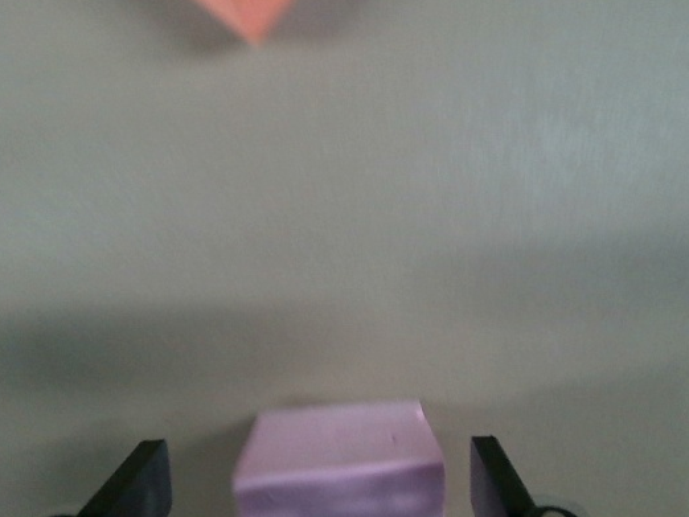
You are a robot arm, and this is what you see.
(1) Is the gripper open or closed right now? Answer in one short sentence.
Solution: The gripper is open.
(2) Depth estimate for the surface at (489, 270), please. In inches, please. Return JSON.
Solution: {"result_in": 7.8}
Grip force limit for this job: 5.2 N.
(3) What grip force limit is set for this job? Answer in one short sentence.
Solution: The grip force limit is 5.2 N.
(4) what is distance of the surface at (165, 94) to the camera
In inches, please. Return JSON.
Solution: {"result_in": 7.7}
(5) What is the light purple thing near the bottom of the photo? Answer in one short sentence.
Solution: It is a block.
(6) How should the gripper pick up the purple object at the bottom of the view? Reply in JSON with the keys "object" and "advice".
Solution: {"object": "purple object at the bottom", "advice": "Line up the fingers with two opposite sides, close them gently until they hold it firmly, then lift it straight up."}
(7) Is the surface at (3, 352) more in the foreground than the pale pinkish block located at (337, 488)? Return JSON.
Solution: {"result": false}
